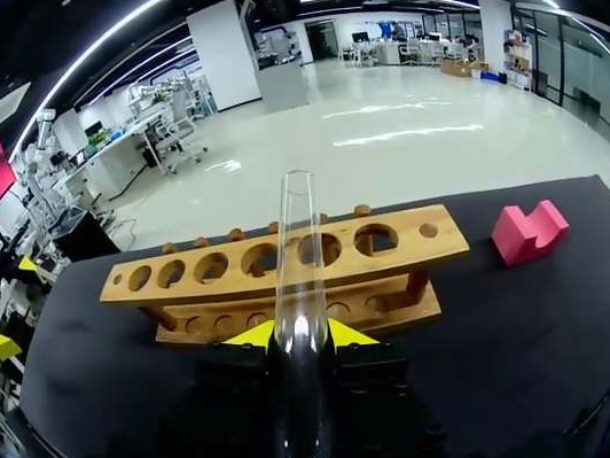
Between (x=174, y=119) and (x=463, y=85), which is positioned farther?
(x=463, y=85)

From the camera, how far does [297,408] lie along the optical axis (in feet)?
0.236

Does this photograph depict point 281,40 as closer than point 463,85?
No

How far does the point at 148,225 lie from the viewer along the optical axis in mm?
1885

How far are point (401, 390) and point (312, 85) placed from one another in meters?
4.916

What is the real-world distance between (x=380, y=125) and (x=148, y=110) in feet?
11.730

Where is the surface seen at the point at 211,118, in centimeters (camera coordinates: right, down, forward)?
(-185.3, -219.0, 420.8)

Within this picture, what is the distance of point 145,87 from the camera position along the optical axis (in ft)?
9.990

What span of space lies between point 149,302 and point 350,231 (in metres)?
0.126

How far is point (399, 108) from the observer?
8.680 feet

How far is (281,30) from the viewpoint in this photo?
430.5 cm

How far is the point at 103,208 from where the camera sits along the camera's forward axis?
261.1 cm

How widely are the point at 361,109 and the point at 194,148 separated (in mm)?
2278

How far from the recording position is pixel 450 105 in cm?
258.9

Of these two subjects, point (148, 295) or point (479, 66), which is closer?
point (148, 295)

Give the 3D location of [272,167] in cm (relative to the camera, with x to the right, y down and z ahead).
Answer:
(-29.2, -55.4, 210.8)

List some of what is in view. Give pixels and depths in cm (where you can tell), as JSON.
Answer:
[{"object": "tube", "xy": [297, 255], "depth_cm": 10.3}, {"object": "pink block", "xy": [526, 231]}, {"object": "rack", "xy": [398, 257], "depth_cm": 10.6}]

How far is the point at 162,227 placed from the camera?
180.6 centimetres
